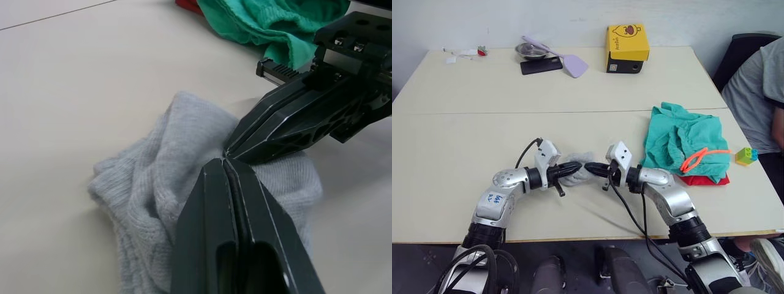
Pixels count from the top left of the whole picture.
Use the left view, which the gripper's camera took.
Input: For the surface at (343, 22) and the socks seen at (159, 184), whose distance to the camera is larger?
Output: It's the surface at (343, 22).
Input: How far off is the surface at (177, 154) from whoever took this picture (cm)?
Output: The surface at (177, 154) sits about 9.4 cm away.
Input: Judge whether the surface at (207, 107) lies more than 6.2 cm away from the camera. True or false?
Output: true
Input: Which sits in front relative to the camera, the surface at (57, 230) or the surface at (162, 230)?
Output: Looks like the surface at (162, 230).
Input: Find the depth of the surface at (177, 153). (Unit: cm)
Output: That's 9.4 cm.
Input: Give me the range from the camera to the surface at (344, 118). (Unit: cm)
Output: Somewhere near 12.5 cm.
